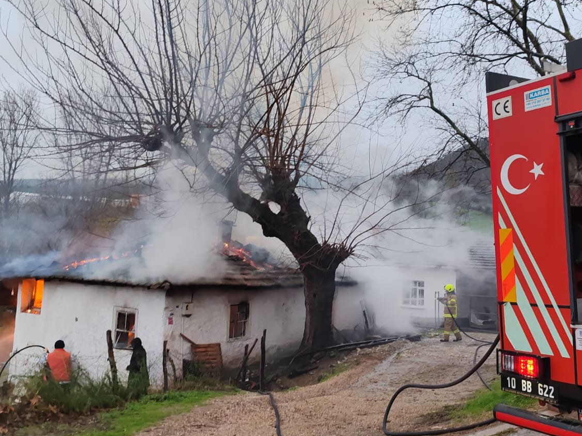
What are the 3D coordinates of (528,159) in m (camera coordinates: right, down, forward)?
(1.84, -0.45, 3.95)

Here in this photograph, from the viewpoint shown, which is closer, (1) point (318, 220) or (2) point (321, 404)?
(2) point (321, 404)

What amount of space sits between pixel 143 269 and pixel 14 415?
6606 millimetres

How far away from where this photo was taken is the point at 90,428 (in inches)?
263

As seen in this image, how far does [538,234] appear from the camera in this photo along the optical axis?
153 inches

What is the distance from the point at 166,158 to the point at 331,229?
4.57m

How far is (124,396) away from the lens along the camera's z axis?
825 cm

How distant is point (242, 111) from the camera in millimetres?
9354

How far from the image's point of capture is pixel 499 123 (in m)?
4.17

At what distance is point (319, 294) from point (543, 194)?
893cm

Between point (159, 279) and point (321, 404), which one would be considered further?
point (159, 279)

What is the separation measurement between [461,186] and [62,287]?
11.0 meters

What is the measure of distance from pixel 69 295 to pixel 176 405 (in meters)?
8.32

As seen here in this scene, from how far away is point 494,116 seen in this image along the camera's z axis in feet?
13.9

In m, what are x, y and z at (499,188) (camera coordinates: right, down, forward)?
(1.69, -0.24, 4.17)

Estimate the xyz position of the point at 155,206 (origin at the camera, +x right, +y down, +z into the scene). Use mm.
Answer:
(-3221, -286, 13127)

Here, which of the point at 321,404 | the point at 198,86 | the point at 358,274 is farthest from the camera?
the point at 358,274

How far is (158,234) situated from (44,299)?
4.44m

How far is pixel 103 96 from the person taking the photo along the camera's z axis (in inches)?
371

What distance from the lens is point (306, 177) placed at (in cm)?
1151

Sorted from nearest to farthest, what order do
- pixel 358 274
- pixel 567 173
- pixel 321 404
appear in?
pixel 567 173 < pixel 321 404 < pixel 358 274

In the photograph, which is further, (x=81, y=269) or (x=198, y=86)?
(x=81, y=269)

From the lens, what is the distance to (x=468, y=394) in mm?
7159
